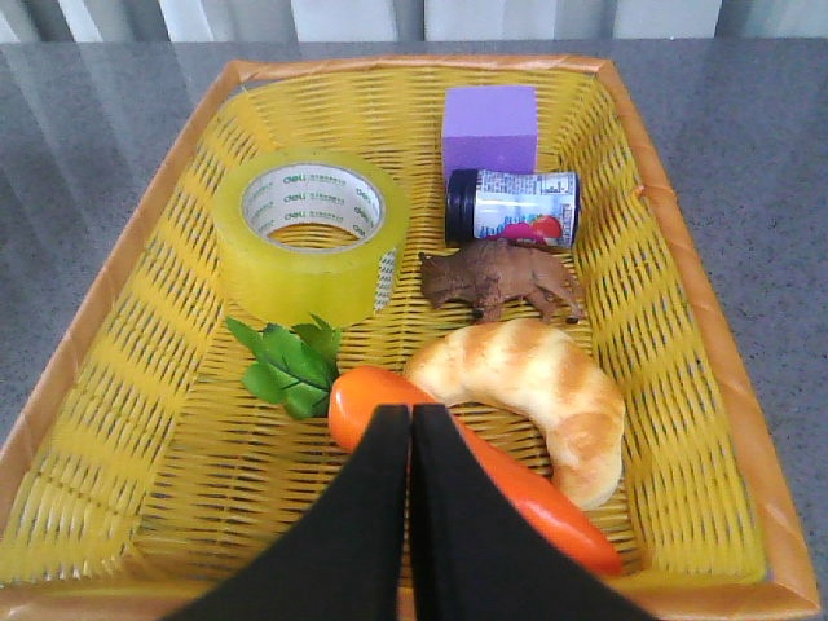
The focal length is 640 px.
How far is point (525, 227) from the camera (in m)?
0.378
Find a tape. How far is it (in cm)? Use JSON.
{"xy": [312, 233], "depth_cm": 42.4}
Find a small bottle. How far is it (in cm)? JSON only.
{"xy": [510, 207], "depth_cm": 37.9}
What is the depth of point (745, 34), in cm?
60.2
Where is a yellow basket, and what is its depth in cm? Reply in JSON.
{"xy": [123, 387], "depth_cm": 28.7}
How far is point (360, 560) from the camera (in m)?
0.066
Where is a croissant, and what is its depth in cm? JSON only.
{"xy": [531, 377], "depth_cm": 29.4}
